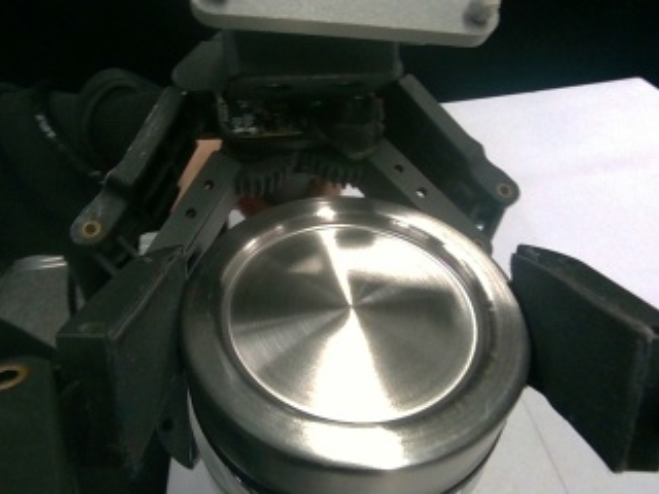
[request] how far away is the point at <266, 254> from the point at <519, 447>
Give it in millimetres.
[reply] Roughly 216 millimetres in a straight line.
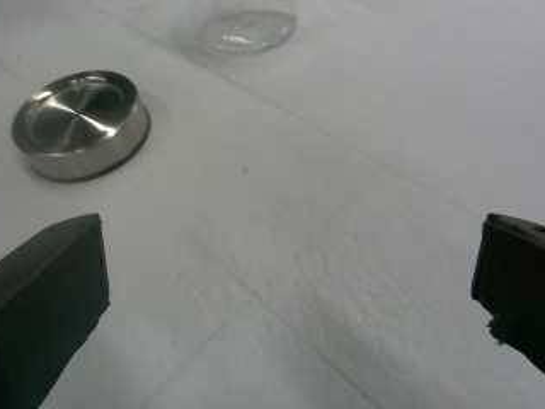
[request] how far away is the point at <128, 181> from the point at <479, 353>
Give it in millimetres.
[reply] Roughly 178 millimetres in a straight line.
